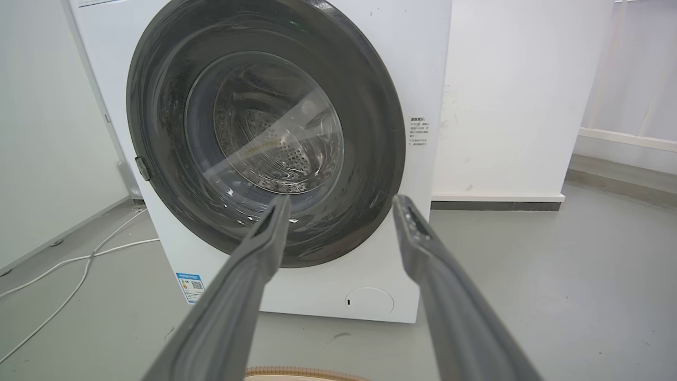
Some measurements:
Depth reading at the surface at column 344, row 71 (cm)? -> 36.6 cm.
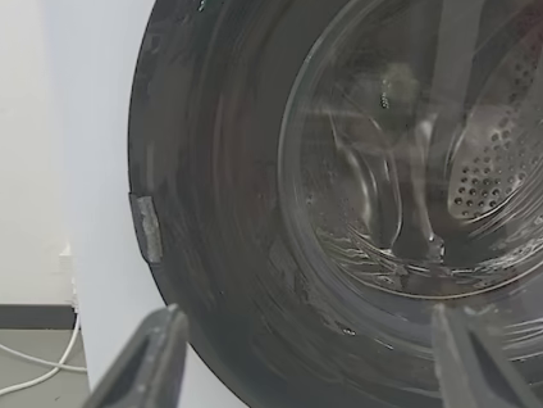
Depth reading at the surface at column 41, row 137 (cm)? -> 109.1 cm.
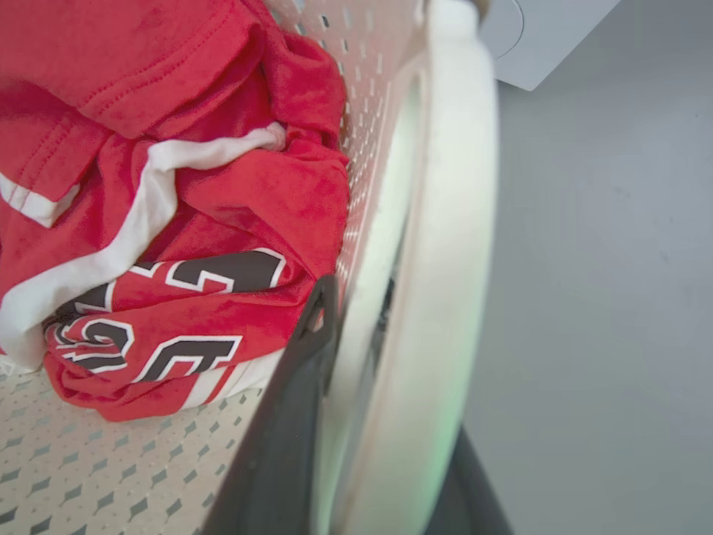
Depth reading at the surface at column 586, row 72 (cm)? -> 49.9 cm.
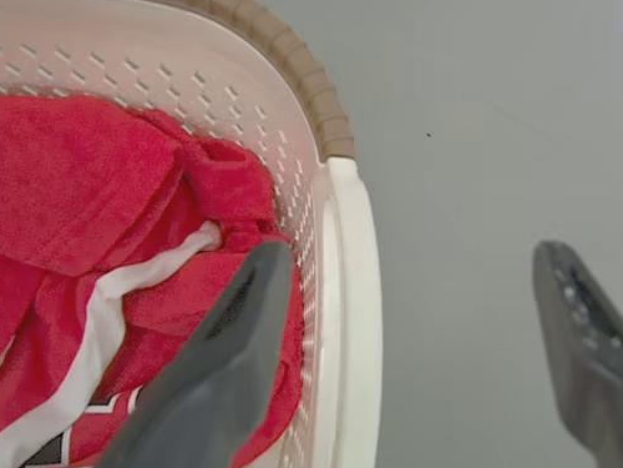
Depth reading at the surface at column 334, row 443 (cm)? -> 16.3 cm.
